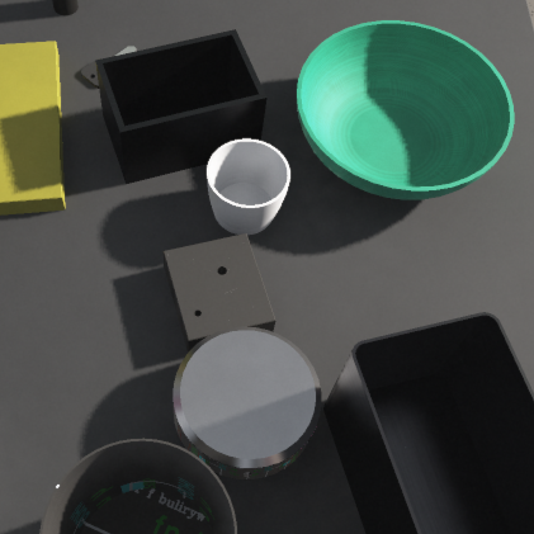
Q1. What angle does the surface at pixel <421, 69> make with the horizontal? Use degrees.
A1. 48

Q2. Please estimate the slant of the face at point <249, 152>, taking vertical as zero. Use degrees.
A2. 5

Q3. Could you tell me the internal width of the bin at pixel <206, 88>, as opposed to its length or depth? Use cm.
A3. 5

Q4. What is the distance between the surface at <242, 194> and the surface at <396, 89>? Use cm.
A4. 15

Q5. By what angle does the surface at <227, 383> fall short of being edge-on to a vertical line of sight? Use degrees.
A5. 90

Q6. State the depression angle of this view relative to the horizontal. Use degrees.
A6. 60

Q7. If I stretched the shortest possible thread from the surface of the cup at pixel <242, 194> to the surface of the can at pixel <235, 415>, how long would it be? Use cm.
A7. 8

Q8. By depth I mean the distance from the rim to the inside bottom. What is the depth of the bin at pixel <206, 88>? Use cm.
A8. 5

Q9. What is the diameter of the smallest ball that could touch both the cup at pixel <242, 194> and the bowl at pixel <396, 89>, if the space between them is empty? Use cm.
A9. 2

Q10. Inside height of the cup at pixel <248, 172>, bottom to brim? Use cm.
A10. 4

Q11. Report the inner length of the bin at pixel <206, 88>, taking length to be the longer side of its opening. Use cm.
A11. 9

